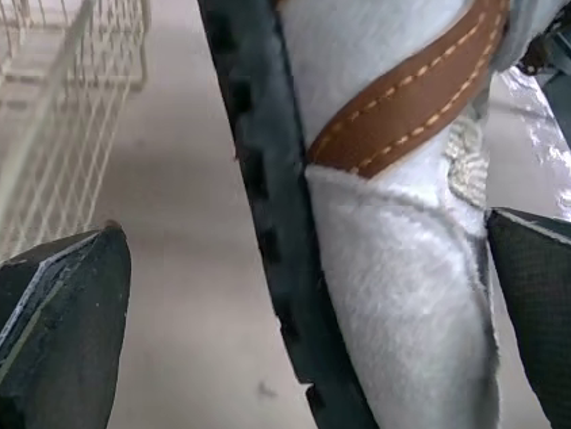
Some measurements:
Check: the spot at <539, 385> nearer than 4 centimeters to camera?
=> no
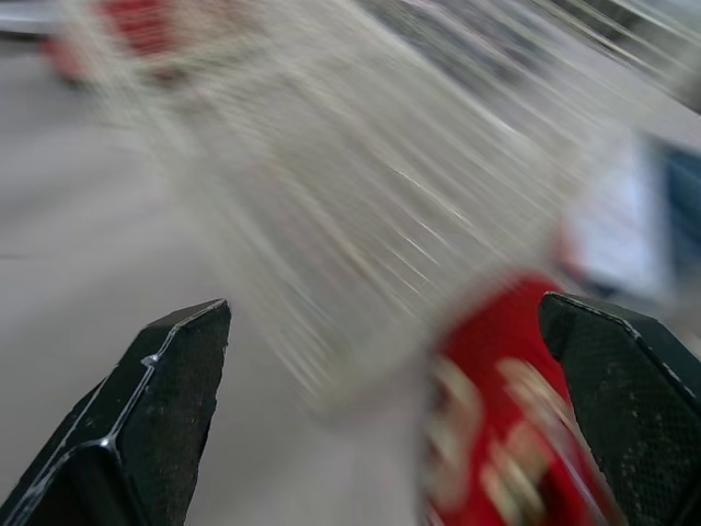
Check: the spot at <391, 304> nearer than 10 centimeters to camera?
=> no
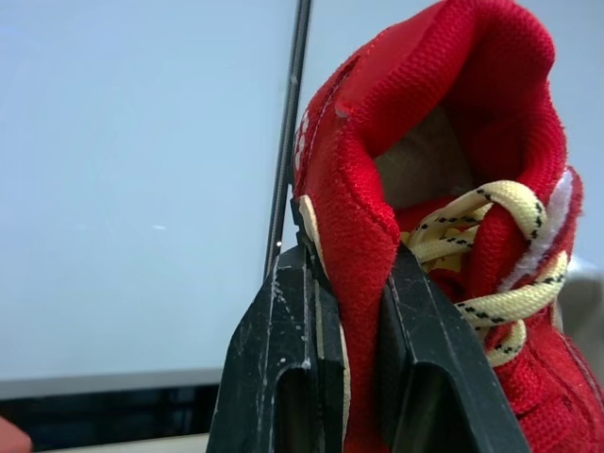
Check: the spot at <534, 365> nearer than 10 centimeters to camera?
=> yes
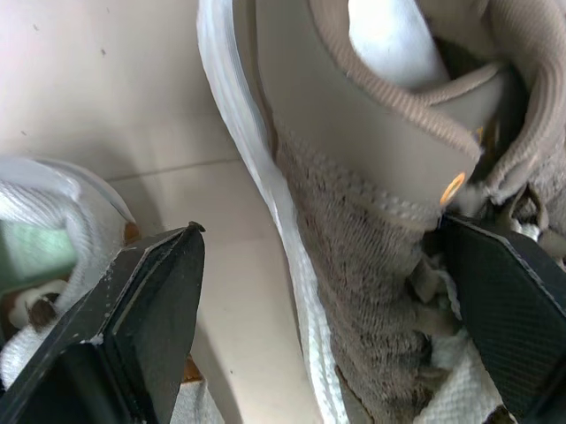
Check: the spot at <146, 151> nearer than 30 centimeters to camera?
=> yes
